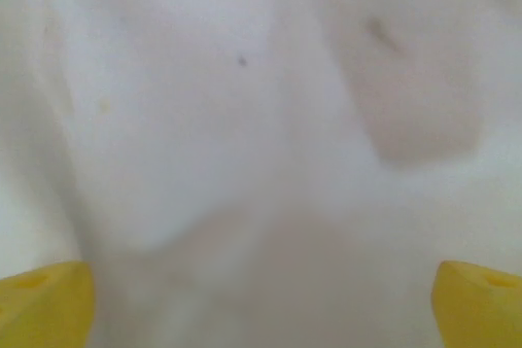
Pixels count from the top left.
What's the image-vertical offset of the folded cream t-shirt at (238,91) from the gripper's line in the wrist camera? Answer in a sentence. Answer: The up/down move of the end effector in its own frame that lines it up with the folded cream t-shirt at (238,91) is 28 mm up.
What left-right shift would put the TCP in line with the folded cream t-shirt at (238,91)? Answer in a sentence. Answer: Measured left/right from the fingertips, the folded cream t-shirt at (238,91) sits 8 mm to the left.
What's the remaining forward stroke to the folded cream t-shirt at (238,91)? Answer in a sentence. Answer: Along where the gripper points, the separation between its tips and the folded cream t-shirt at (238,91) is 50 mm.
